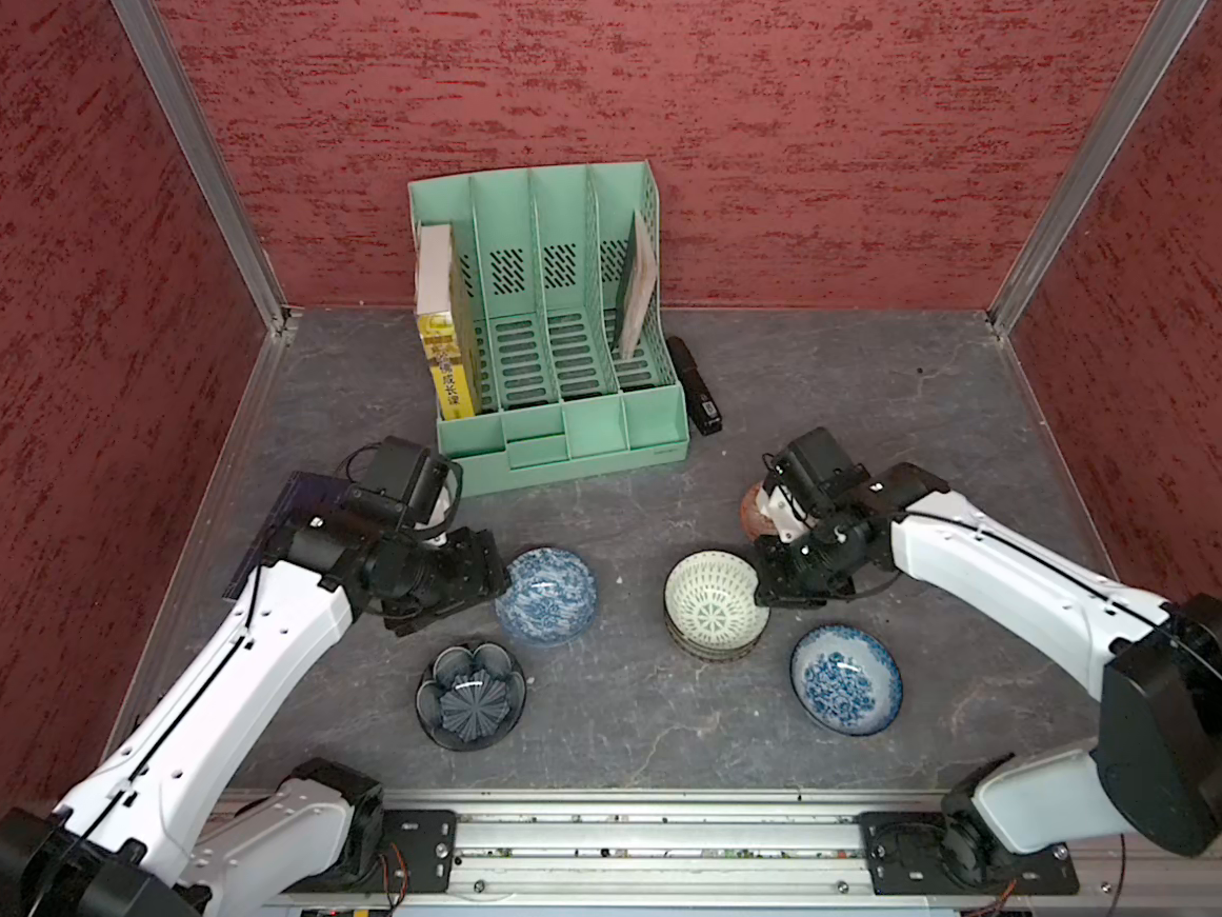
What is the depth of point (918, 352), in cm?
119.2
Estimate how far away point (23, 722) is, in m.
0.744
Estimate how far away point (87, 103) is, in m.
0.826
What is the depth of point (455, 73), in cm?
95.5
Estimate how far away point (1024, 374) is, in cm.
122.3
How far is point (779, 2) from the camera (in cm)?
88.3
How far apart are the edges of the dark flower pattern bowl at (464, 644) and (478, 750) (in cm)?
10.8
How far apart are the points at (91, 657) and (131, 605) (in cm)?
8.4
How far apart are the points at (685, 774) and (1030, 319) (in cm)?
88.5
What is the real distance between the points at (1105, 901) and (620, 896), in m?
0.463
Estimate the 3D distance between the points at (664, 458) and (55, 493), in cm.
68.9
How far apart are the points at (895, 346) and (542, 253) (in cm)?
56.9
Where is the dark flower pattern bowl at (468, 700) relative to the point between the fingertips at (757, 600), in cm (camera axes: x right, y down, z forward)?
-31.9, 10.7, -1.1
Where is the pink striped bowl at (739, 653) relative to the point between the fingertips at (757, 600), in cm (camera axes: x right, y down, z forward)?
-2.5, 4.8, -3.0
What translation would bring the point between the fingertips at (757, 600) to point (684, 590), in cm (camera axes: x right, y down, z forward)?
-7.9, -0.6, 2.3
